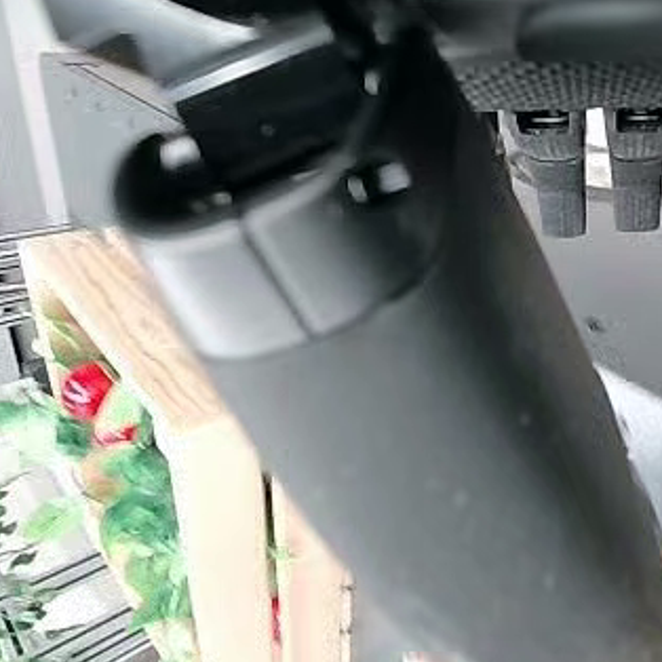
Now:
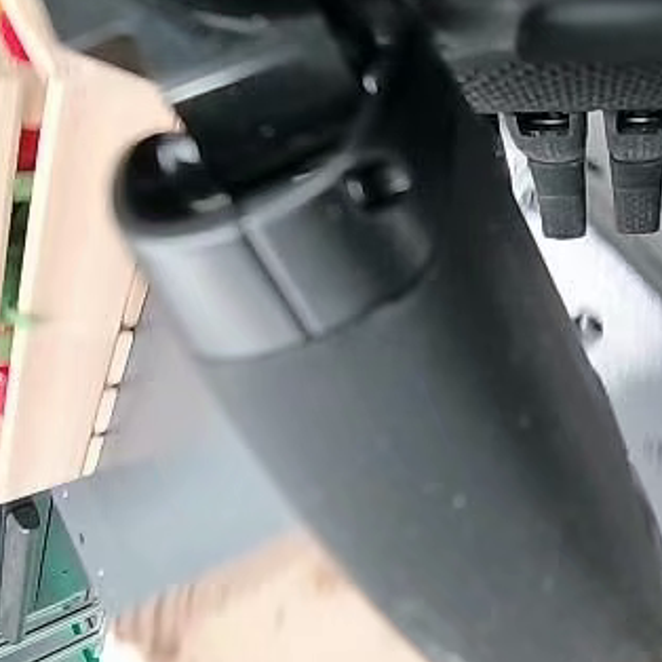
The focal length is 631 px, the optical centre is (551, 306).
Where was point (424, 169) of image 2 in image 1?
on the gripper
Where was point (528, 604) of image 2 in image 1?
moved
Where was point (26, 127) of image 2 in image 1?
hidden
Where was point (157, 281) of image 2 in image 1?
on the gripper
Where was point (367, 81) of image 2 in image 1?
on the gripper
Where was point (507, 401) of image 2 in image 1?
on the gripper
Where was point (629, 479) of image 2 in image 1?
on the gripper
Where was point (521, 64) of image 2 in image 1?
on the gripper
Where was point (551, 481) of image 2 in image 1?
on the gripper
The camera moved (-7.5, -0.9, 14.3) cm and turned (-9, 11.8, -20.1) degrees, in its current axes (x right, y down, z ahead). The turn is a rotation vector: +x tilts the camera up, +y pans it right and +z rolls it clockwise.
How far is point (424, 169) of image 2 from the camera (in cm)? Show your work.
Same point in image 1: it moves with the camera, so can't triangulate
Depth: about 5.5 cm
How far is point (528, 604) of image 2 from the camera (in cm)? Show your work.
Same point in image 1: it moved, so can't triangulate
Depth: about 7.4 cm
